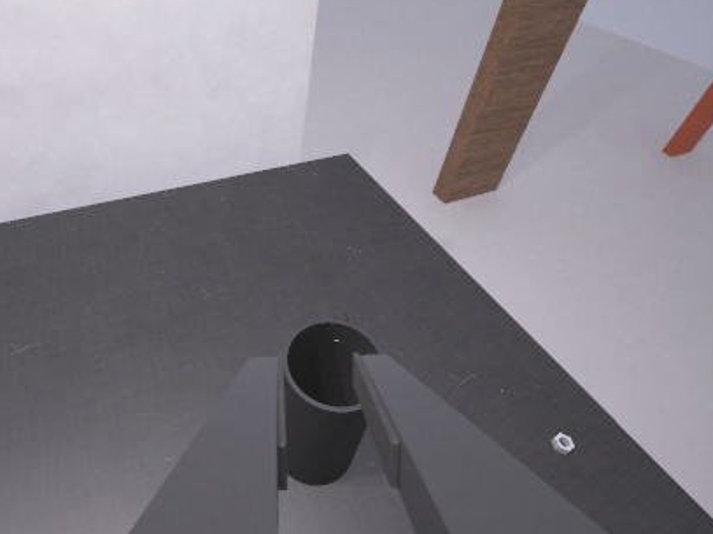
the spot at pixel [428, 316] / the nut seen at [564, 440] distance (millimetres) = 149
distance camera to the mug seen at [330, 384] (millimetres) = 366
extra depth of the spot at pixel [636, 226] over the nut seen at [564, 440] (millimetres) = 1821
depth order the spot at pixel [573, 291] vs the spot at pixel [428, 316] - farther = spot at pixel [573, 291]
